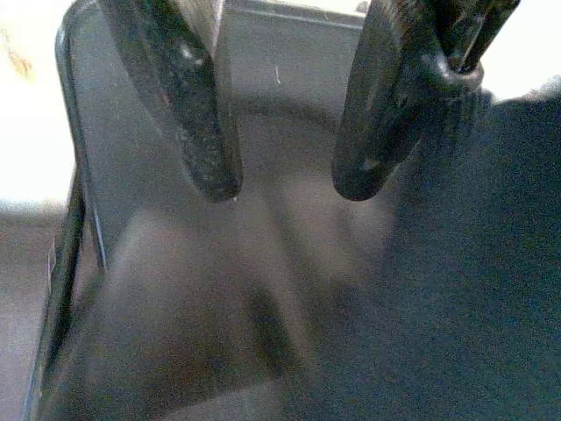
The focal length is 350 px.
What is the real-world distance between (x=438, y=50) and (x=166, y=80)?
4.5cm

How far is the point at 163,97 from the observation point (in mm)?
60

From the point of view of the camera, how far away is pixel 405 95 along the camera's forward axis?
6.2 cm

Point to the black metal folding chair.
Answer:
(167, 264)

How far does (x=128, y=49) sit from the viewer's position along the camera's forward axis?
5.6cm

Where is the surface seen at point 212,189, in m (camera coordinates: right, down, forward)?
(-0.017, -0.006, 0.087)

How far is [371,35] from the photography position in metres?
0.067

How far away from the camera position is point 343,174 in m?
0.093

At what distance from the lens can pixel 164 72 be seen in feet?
0.186

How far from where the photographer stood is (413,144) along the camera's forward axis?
0.072m

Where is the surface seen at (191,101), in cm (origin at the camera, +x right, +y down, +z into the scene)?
(-1.5, -1.9, 6.0)

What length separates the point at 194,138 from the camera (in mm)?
67

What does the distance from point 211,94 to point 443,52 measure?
3.9 cm

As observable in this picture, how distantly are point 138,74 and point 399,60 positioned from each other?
4.4cm
